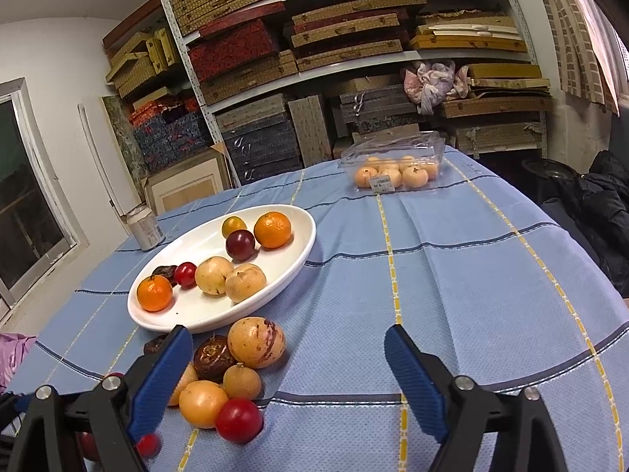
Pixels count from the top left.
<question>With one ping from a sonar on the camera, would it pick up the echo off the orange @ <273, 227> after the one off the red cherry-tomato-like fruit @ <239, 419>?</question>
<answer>yes</answer>
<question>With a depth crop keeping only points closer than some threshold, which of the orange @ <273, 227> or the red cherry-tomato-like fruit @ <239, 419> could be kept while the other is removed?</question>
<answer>the red cherry-tomato-like fruit</answer>
